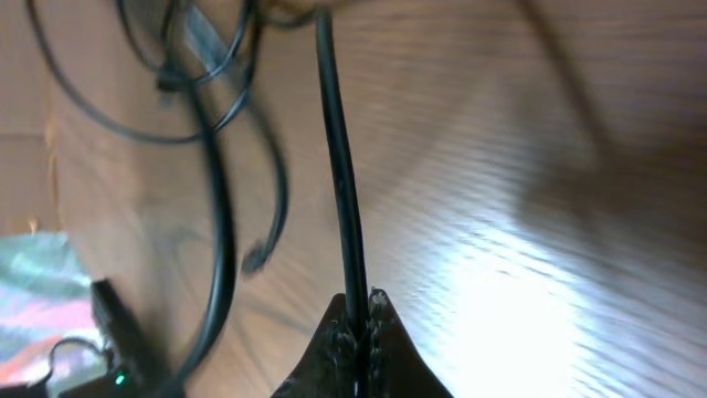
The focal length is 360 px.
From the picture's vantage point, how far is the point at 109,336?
43.6 cm

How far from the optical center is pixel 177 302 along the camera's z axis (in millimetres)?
344

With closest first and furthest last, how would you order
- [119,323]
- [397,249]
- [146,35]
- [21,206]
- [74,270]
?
[397,249], [146,35], [119,323], [21,206], [74,270]

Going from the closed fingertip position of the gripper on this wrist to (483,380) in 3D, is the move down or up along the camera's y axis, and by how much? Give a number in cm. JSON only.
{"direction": "down", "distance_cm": 3.5}

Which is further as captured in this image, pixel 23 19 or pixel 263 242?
pixel 23 19

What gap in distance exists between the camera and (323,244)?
18.9 centimetres

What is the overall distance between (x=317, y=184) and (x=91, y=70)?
458 mm

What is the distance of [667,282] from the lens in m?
0.095

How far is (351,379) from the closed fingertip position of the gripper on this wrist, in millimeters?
36

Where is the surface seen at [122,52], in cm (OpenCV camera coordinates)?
(-24.1, -15.3, 37.5)

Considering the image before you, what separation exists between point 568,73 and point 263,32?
0.162m

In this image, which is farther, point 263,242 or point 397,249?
point 263,242

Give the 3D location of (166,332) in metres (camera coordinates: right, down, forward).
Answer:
(-0.194, 0.142, 0.376)

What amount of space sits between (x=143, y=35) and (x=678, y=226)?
39.9 cm

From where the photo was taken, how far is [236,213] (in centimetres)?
24.7

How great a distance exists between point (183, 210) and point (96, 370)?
279mm

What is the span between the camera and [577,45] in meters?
0.103

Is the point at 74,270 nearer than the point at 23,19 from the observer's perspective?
No

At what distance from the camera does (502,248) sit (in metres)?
0.125

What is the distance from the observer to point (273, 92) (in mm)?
204

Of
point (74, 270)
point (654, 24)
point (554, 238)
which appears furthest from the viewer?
point (74, 270)

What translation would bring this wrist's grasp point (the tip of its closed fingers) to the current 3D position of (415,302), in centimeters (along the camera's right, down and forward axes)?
(2.8, 1.0, 5.7)

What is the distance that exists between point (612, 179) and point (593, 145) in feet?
0.036

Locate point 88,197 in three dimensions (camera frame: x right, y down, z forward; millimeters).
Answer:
(-407, 0, 553)

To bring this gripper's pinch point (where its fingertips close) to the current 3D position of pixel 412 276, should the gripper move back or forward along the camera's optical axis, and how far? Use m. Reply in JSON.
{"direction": "forward", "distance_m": 0.057}

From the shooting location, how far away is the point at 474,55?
124mm

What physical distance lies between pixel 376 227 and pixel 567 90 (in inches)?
3.54
